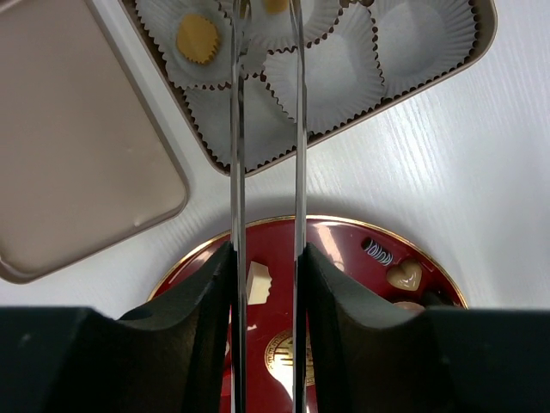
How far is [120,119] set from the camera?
0.837 ft

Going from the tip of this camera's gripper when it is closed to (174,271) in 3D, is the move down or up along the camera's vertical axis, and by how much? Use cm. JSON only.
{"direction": "down", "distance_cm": 3.2}

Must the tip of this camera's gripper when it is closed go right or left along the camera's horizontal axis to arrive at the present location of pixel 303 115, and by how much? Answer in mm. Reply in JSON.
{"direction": "right", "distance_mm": 23}

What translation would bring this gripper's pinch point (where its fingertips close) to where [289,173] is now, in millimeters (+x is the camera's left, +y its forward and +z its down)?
(-14, 119, -46)

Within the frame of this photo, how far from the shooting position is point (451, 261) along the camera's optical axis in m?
0.291

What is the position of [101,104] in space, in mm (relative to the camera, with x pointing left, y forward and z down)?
(131, 252, -78)

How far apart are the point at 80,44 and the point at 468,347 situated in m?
0.292

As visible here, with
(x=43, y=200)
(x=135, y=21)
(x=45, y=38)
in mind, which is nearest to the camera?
(x=135, y=21)

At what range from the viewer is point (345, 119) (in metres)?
0.225

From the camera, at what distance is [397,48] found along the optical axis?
0.234 meters

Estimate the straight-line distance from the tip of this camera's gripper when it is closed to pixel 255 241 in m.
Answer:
0.134

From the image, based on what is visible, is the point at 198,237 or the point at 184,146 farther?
the point at 198,237

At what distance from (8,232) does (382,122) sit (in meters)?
0.323

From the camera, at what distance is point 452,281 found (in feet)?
0.883

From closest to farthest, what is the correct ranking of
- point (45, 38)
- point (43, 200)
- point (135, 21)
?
point (135, 21) < point (45, 38) < point (43, 200)

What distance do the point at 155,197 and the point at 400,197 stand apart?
0.650 feet

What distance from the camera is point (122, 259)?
0.292 metres

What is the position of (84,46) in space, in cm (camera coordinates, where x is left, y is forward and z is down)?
(13.7, 24.0, -11.7)

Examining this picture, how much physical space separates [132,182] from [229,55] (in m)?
0.125

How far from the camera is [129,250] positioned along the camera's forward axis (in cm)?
28.9

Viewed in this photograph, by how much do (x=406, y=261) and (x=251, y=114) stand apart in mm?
175

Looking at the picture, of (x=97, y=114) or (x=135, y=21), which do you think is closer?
(x=135, y=21)

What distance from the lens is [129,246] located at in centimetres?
28.8

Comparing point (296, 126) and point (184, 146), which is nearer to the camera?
point (296, 126)

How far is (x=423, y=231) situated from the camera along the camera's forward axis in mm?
282

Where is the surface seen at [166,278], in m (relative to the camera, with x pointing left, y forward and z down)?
(0.087, 0.266, 0.055)

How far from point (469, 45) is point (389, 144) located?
0.082 metres
